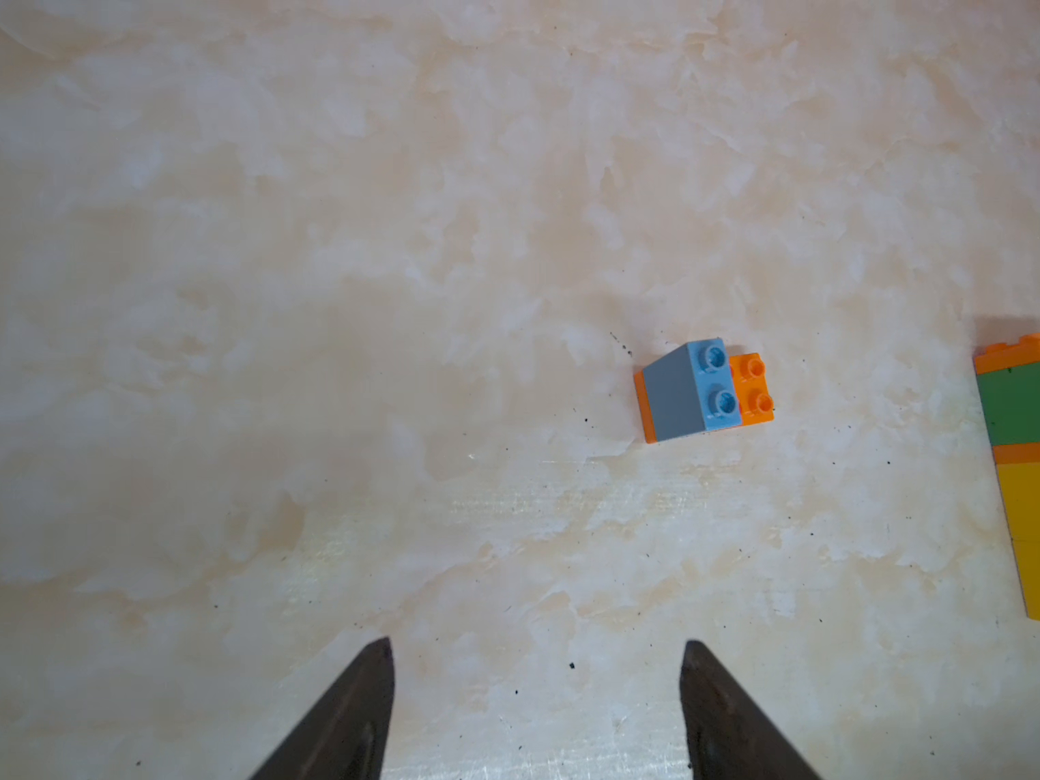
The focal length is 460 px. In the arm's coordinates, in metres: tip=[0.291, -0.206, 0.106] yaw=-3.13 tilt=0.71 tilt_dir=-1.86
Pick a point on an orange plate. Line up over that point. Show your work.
Orange plate: at (1039, 348)
Where the gripper would land: (480, 582)
Offset right in the picture ≈ 0.287 m
Offset up in the picture ≈ 0.103 m
Picture right, in the arm's axes = (cos(yaw), sin(yaw)) = (cos(-3.13), sin(-3.13)) = (-1.000, -0.012)
Picture up, in the arm's axes = (-sin(yaw), cos(yaw)) = (0.012, -1.000)
Move = offset right × picture right + offset up × picture up = 0.287 × (-1.000, -0.012) + 0.103 × (0.012, -1.000) = (-0.286, -0.106) m
New position = tip + move = (0.291, -0.206) + (-0.286, -0.106) = (0.005, -0.312) m
Distance to move = √((-0.286)² + (-0.106)²) = 0.305 m
Lined up already (within 0.02 m)? 0.305 ≥ 0.02, so no
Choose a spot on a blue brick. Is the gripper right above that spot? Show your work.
Blue brick: at (689, 379)
Where the gripper would land: (480, 582)
Offset right in the picture ≈ 0.072 m
Offset up in the picture ≈ 0.072 m
Picture right, in the arm's axes = (cos(yaw), sin(yaw)) = (cos(-3.13), sin(-3.13)) = (-1.000, -0.012)
Picture up, in the arm's axes = (-sin(yaw), cos(yaw)) = (0.012, -1.000)
Move = offset right × picture right + offset up × picture up = 0.072 × (-1.000, -0.012) + 0.072 × (0.012, -1.000) = (-0.071, -0.073) m
New position = tip + move = (0.291, -0.206) + (-0.071, -0.073) = (0.220, -0.279) m
Distance to move = √((-0.071)² + (-0.073)²) = 0.102 m
Lined up (within 0.02 m)? 0.102 ≥ 0.02, so no
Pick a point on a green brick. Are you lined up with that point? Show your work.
Green brick: at (1030, 405)
Where the gripper would land: (480, 582)
Offset right in the picture ≈ 0.288 m
Offset up in the picture ≈ 0.077 m
Picture right, in the arm's axes = (cos(yaw), sin(yaw)) = (cos(-3.13), sin(-3.13)) = (-1.000, -0.012)
Picture up, in the arm's axes = (-sin(yaw), cos(yaw)) = (0.012, -1.000)
Move = offset right × picture right + offset up × picture up = 0.288 × (-1.000, -0.012) + 0.077 × (0.012, -1.000) = (-0.287, -0.080) m
New position = tip + move = (0.291, -0.206) + (-0.287, -0.080) = (0.004, -0.286) m
Distance to move = √((-0.287)² + (-0.080)²) = 0.298 m
Lined up (within 0.02 m)? 0.298 ≥ 0.02, so no
